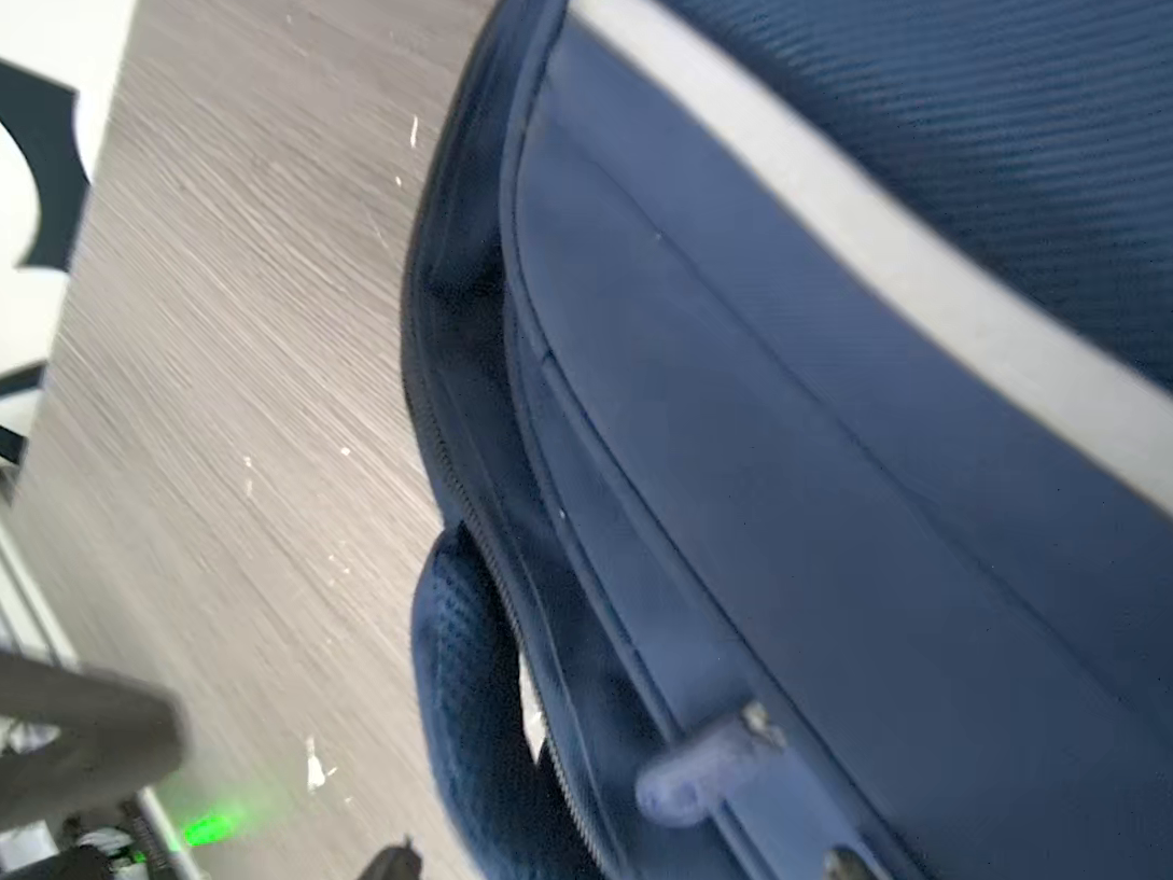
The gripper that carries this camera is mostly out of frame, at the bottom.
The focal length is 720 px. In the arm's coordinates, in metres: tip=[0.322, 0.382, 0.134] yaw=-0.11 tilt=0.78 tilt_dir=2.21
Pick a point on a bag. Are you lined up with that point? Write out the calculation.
Bag: at (1049, 347)
Spot straight below the gripper: (722, 803)
Offset right in the image ≈ 0.049 m
Offset up in the image ≈ 0.063 m
Image right, in the arm's axes = (cos(yaw), sin(yaw)) = (cos(-0.11), sin(-0.11)) = (0.994, -0.110)
Image up, in the arm's axes = (-sin(yaw), cos(yaw)) = (0.110, 0.994)
Move = offset right × image right + offset up × image up = 0.049 × (0.994, -0.110) + 0.063 × (0.110, 0.994) = (0.056, 0.057) m
Goal = tip + move = (0.322, 0.382) + (0.056, 0.057) = (0.378, 0.439) m
Distance to move = √(0.056² + 0.057²) = 0.080 m
Lined up (within 0.02 m)? 0.080 ≥ 0.02, so no
